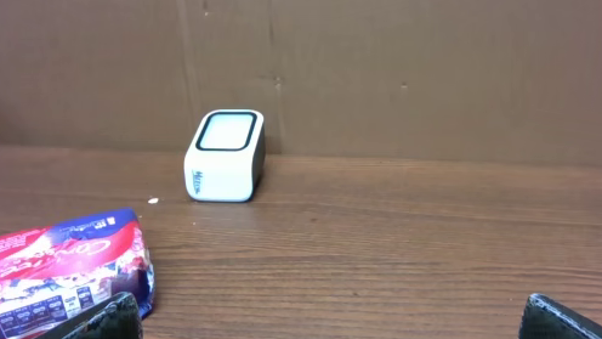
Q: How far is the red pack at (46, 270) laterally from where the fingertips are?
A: 22.2 cm to the left.
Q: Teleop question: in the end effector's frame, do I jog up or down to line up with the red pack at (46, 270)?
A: Down.
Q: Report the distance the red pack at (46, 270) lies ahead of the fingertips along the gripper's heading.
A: Approximately 17.3 cm.
